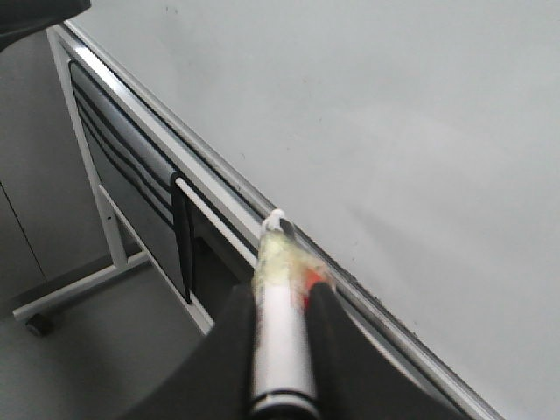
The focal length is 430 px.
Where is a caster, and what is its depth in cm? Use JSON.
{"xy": [39, 325], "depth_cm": 121.0}
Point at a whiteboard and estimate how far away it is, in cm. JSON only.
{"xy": [395, 122], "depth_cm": 23.8}
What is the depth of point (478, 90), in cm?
19.4
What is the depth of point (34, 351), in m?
1.180
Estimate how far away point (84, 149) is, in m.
0.975
